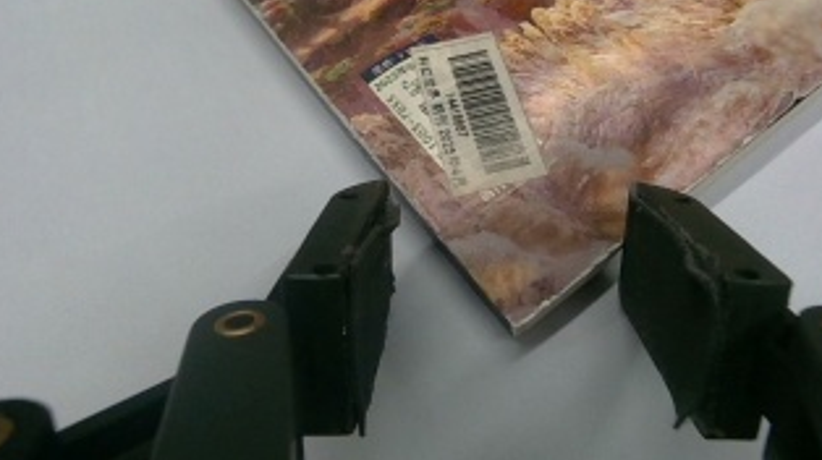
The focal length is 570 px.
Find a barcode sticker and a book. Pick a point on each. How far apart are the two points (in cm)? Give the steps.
Barcode sticker: at (482, 129), depth ~ 11.9 cm
Book: at (556, 35), depth ~ 13.1 cm
Gap in the image plane ~ 2.9 cm
Depth gap = 13.1 - 11.9 = 1.2 cm
Straight-line distance = sqrt(gap in the image plane**2 + depth gap**2) = sqrt(2.9**2 + 1.2**2) = 3.1 cm
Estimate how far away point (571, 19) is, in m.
0.13
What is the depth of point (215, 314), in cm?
6.6
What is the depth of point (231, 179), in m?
0.12
